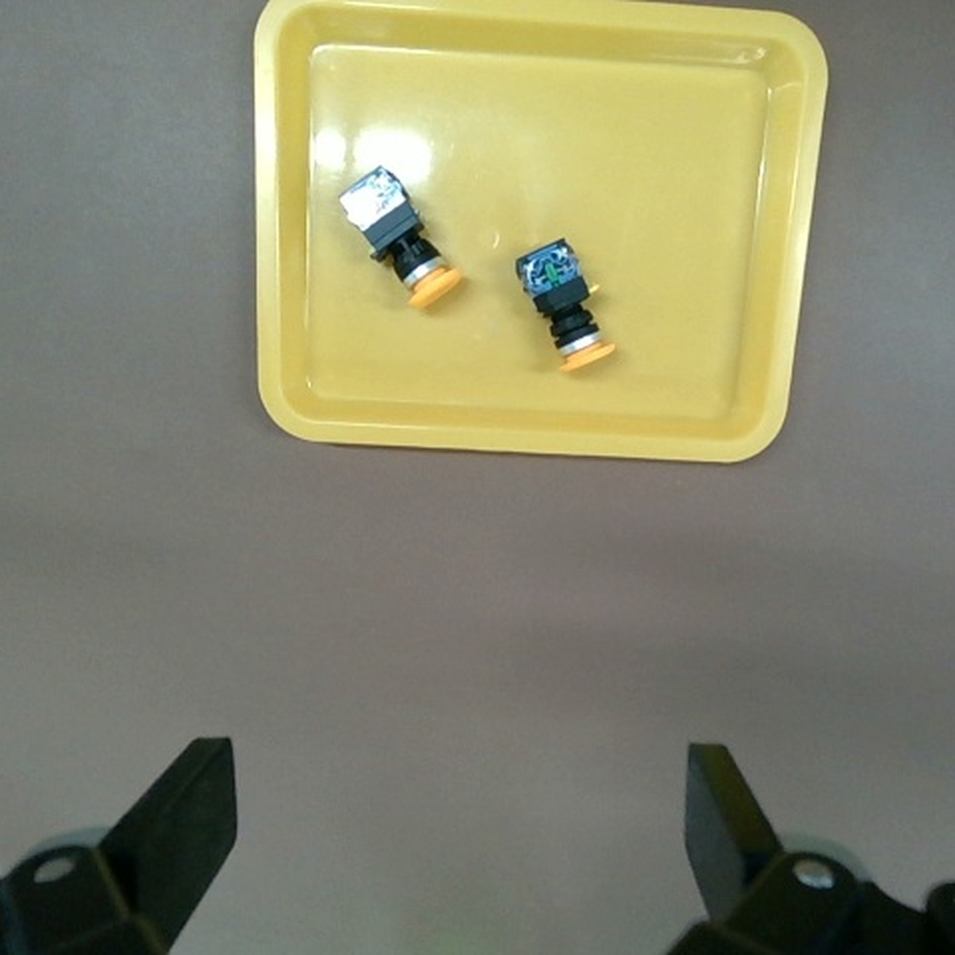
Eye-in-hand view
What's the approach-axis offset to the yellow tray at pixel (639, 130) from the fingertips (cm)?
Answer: 34.6 centimeters.
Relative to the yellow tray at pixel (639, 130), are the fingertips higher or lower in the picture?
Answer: Lower.
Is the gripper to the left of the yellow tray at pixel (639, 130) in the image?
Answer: Yes.
